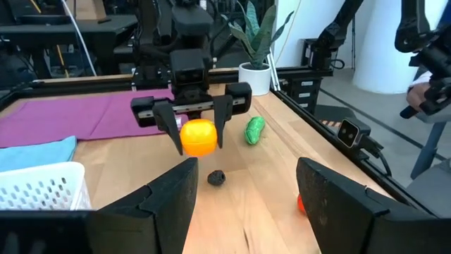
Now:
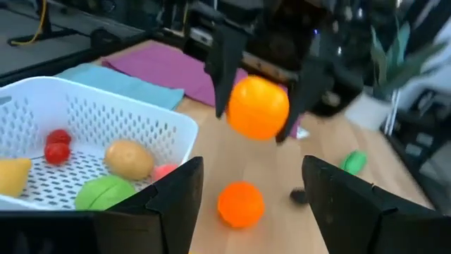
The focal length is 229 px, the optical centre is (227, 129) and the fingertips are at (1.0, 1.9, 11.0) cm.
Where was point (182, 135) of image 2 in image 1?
[73, 182]
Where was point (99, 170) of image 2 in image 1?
out of view
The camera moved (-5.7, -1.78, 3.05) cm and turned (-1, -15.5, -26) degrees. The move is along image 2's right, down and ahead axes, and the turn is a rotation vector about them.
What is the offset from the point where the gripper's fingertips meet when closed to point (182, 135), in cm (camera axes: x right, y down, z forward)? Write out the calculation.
Match in image 1: (73, 182)
Lens distortion: small
Without the rotation = (73, 182) rotated by (1, 15.5, 26) degrees = (144, 121)
Parallax in x = 144 − 182 = -38 px
Pixels from centre = 144 − 227 = -83 px
Depth = (focal length × move right − pixels from centre × move ahead) ÷ parallax = (229 × (-5.7) − (-83) × 3.05) ÷ (-38) = (-1305.3 − (-253.15)) ÷ (-38) = -1052.15 ÷ (-38) = 27.7 cm
Right of the camera = (x − centre x) × depth ÷ focal length = (182 − 227) × 27.7 ÷ 229 = -5.4 cm
Down from the camera = (y − centre y) × depth ÷ focal length = (135 − 129) × 27.7 ÷ 229 = 0.7 cm
From the fingertips = (right, down, depth) − fingertips = (-5.4, 0.7, 27.7) − (1.0, 1.9, 11.0) = (-6.4, -1.2, 16.7) cm
Between the fingers? no
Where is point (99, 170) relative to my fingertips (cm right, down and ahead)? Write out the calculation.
Match in image 1: out of view, so can't triangulate
Estimated depth ≈ 27.2 cm
Right of the camera ≈ -15.4 cm
Down from the camera ≈ 4.9 cm
From the fingertips = (right, down, depth) − fingertips = (-15.4, 4.9, 27.2) − (1.0, 1.9, 11.0) = (-16.4, 3.0, 16.2) cm
Between the fingers? no
